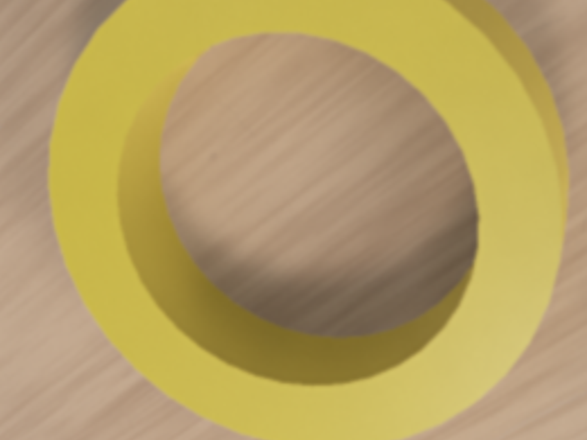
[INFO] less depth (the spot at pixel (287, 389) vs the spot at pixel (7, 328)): spot at pixel (287, 389)
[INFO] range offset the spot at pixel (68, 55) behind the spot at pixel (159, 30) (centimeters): 3.4
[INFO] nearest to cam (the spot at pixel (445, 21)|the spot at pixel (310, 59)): spot at pixel (445, 21)
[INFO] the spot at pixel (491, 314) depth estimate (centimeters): 22.0
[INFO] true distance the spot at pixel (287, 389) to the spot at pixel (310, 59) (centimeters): 7.1
